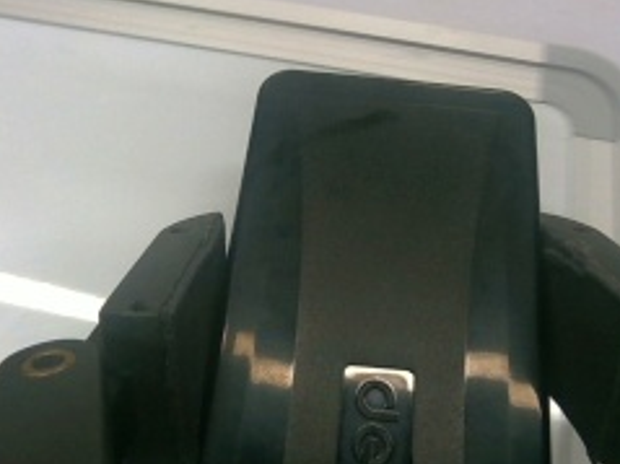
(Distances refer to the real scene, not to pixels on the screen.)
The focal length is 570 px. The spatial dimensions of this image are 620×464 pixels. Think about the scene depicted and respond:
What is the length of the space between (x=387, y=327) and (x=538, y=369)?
2.1cm

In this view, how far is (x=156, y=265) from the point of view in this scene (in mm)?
79

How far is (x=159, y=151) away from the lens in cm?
13.5

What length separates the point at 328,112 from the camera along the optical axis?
9.4 cm

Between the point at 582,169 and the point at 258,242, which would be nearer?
the point at 258,242

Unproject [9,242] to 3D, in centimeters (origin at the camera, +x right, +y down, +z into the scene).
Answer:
(-6.5, 0.2, 12.5)

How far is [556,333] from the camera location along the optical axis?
0.081 meters

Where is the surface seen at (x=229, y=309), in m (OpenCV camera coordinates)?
(-0.011, 0.011, 0.081)

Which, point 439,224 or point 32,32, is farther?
point 32,32

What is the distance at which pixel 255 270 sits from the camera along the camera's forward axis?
83 mm

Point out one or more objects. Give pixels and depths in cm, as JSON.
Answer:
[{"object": "black board eraser", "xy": [387, 211], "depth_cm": 8.6}]

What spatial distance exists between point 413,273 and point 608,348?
0.027m

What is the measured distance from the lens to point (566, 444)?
10.3 cm

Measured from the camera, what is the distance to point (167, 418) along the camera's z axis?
0.226 ft

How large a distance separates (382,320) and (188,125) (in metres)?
0.080

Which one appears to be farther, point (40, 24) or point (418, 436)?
point (40, 24)

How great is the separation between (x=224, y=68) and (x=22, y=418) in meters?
0.106

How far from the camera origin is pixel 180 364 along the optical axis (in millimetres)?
69
